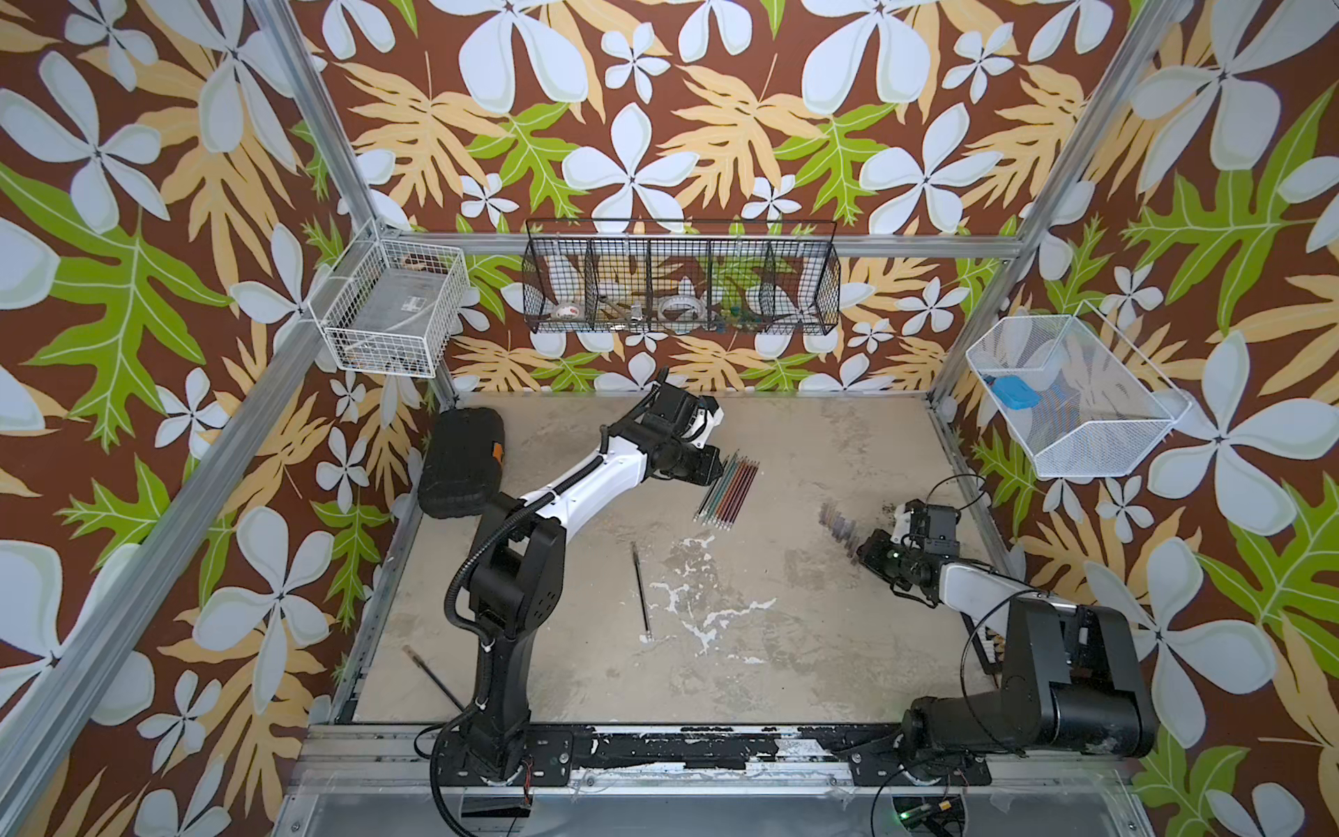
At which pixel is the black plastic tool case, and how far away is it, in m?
(462, 466), 1.019 m
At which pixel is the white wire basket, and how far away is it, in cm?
(380, 326), 83.0 cm
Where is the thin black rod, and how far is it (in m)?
(420, 663), 0.841 m
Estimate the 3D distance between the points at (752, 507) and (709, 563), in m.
0.151
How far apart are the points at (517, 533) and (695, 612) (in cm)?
43.8
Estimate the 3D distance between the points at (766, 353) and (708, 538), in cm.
46.1
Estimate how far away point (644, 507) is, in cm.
103.7
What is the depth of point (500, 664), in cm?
57.8
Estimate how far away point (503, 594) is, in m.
0.528
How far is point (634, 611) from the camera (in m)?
0.903
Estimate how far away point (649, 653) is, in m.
0.857
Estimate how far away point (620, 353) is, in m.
1.187
